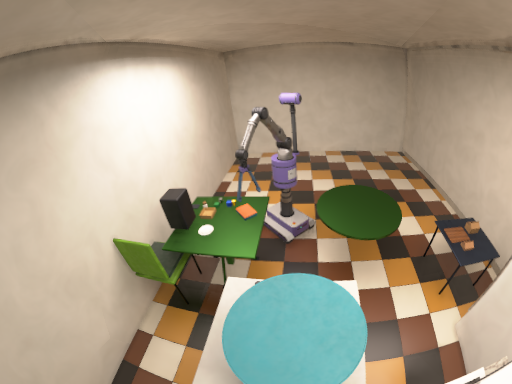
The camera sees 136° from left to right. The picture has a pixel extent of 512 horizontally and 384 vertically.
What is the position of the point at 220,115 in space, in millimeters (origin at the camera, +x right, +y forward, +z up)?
(-745, 4295, 1606)

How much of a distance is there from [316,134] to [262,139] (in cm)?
135.4

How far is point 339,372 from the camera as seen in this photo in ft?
1.79

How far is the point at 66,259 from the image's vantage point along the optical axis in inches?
43.97

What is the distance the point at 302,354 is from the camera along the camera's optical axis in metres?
0.64

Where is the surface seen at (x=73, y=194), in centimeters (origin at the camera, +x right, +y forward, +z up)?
(-139.8, 123.8, -1.9)

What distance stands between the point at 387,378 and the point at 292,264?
1634 mm

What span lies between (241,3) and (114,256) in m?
2.50

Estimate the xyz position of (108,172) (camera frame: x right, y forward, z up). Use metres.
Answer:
(-1.318, 1.612, 0.174)

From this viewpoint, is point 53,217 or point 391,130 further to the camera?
point 391,130

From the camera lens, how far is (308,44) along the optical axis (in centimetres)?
389.0

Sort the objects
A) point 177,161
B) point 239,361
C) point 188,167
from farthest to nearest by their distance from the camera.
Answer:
point 188,167 → point 177,161 → point 239,361

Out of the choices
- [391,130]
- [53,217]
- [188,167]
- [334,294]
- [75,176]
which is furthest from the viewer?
[391,130]

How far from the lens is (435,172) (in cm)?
317.2

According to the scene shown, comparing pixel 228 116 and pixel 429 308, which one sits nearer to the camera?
pixel 429 308

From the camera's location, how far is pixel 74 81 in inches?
43.91

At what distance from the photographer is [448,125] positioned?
2.57m

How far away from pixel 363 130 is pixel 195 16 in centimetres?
452.9

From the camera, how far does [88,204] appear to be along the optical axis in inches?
54.59

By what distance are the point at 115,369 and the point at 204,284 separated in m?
1.43

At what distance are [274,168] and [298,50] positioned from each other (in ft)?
11.01

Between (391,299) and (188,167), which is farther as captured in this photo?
(188,167)

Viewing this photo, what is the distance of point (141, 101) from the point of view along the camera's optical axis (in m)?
1.98
